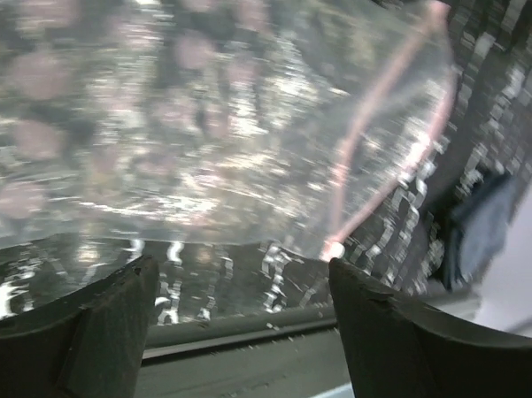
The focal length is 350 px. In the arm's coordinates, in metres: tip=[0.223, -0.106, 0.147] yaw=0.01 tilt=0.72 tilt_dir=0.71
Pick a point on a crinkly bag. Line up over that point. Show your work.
Crinkly bag: at (198, 121)
Going straight down, the gripper lands at: (144, 177)
Offset right in the picture ≈ 0.044 m
Offset up in the picture ≈ 0.037 m
Picture right, in the arm's axes = (cos(yaw), sin(yaw)) = (cos(0.01), sin(0.01)) = (1.000, 0.010)
Picture up, in the arm's axes = (-sin(yaw), cos(yaw)) = (-0.010, 1.000)
Move = offset right × picture right + offset up × picture up = 0.044 × (1.000, 0.010) + 0.037 × (-0.010, 1.000) = (0.044, 0.037) m
Target = tip + move = (0.223, -0.106) + (0.044, 0.037) = (0.267, -0.069) m
Length of the move = √(0.044² + 0.037²) = 0.057 m
Lined up already (within 0.02 m)? 0.057 ≥ 0.02, so no
